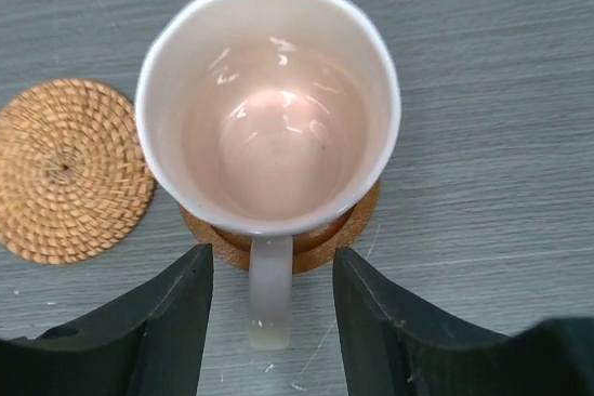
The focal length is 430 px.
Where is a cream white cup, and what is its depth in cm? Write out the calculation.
Position in the image: (253, 10)
Endpoints: (137, 83), (355, 202)
Size in the image = sqrt((355 - 137)^2 + (202 - 83)^2) = 248 px
Actual size ≈ 8.2 cm
Distance from the camera = focal length * actual size / size in the image = 430 * 8.2 / 248 = 14.2 cm
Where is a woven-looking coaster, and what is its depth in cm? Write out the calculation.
Position in the image: (65, 182)
Endpoints: (35, 86), (84, 259)
Size in the image = sqrt((84 - 35)^2 + (259 - 86)^2) = 180 px
Actual size ≈ 10.6 cm
Distance from the camera = focal length * actual size / size in the image = 430 * 10.6 / 180 = 25.3 cm
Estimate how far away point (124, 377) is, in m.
0.07
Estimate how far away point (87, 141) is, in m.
0.24
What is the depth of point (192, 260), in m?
0.13
